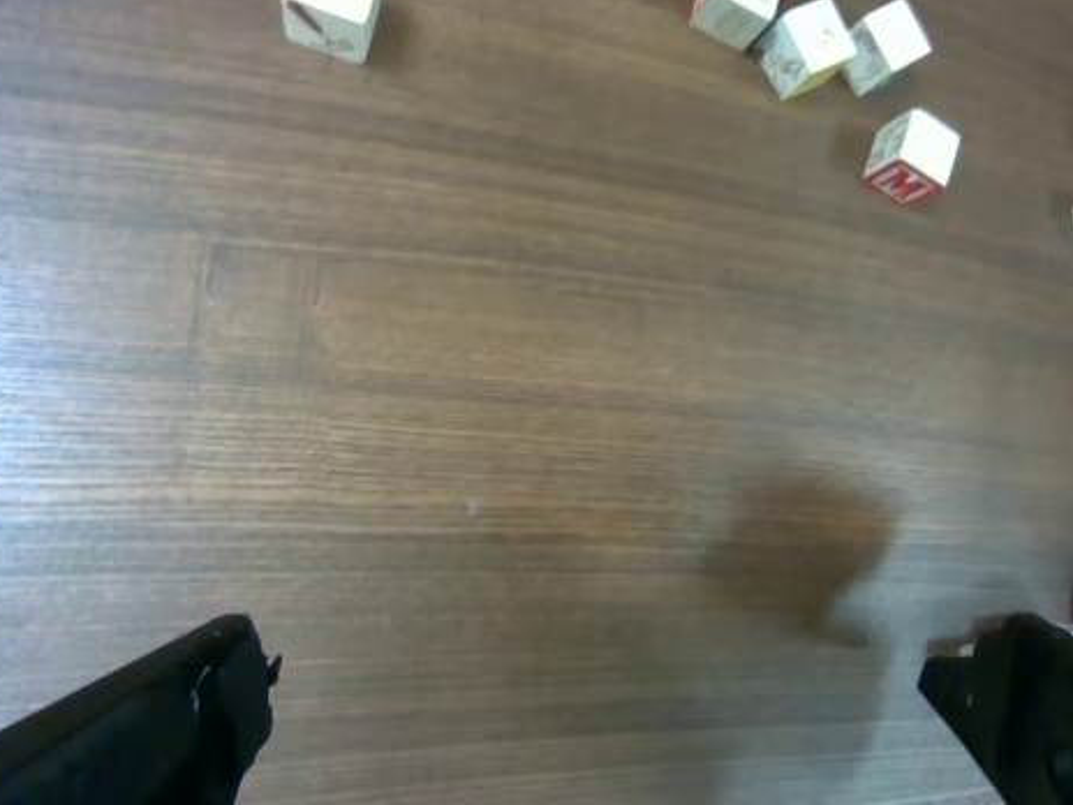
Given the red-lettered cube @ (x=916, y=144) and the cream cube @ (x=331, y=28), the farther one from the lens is the red-lettered cube.
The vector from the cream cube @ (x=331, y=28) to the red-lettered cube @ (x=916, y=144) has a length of 10.4 inches.
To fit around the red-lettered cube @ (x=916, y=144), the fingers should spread 1.6 inches.
